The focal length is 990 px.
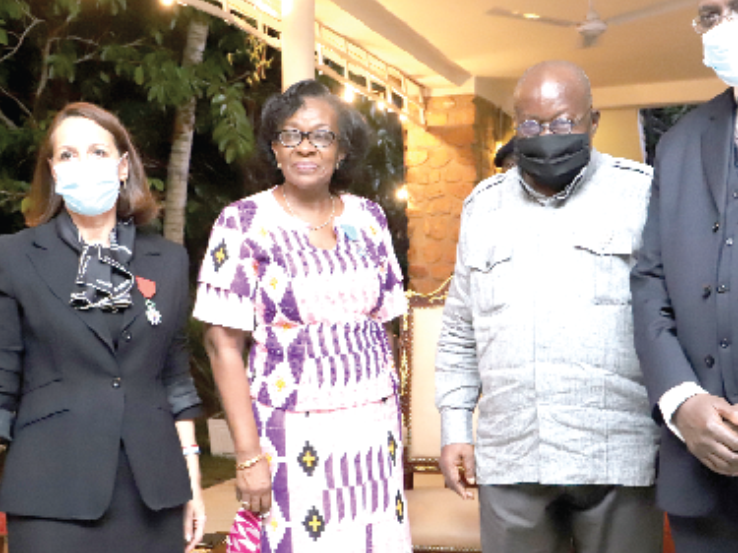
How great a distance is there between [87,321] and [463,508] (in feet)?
5.14

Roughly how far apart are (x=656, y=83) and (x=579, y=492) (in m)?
10.2

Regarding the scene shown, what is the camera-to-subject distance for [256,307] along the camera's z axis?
2.14m

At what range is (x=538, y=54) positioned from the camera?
9.62 meters

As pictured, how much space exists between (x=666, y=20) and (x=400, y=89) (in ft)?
8.73

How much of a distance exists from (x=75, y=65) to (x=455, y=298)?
615 centimetres

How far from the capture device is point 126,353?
1.85m

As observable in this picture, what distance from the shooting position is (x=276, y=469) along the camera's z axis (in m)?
2.12

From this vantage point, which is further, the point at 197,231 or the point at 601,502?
the point at 197,231

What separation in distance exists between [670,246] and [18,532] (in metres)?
1.24

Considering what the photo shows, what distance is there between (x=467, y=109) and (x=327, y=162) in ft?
28.2

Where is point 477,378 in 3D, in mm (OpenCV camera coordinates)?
(246, 232, 2243)

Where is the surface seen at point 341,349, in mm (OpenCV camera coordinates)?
(-58, 156, 2127)

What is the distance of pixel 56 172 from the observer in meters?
1.90

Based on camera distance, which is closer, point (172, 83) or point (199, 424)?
point (172, 83)

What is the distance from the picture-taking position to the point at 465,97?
10623mm

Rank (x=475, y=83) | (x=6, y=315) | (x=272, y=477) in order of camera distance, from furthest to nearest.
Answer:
(x=475, y=83), (x=272, y=477), (x=6, y=315)

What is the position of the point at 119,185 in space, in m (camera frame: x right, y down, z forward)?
(-0.48, -0.17, 1.95)

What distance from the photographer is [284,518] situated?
212cm

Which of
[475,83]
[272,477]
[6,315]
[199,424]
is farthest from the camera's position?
[475,83]

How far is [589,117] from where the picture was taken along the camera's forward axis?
2.04m

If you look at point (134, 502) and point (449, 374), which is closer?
point (134, 502)

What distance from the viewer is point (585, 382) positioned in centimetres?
198
